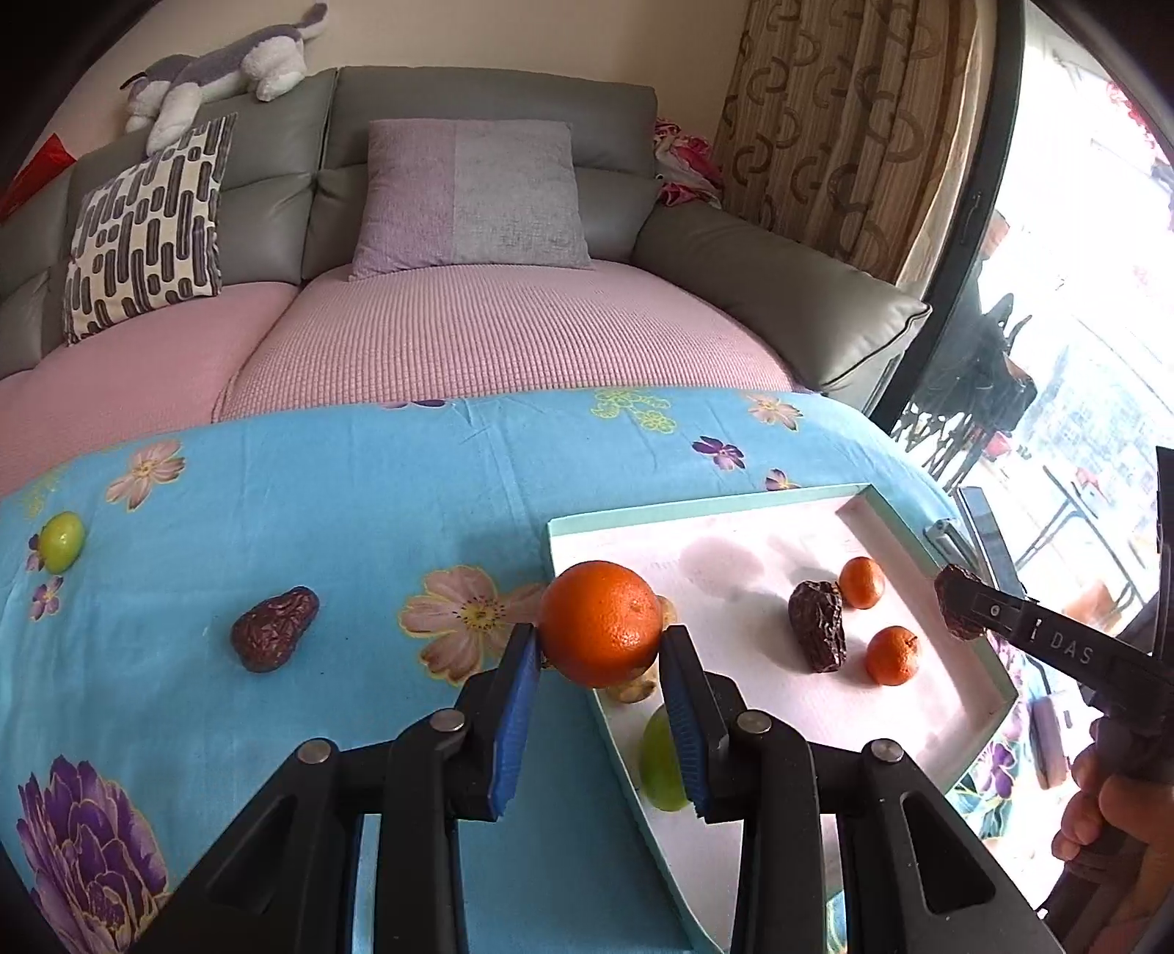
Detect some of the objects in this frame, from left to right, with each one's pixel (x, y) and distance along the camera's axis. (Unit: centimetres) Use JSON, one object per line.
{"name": "pink and gray pillow", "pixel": [441, 192], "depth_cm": 55.0}
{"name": "green fruit", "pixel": [662, 782], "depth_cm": 15.7}
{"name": "white tray", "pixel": [728, 567], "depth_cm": 28.0}

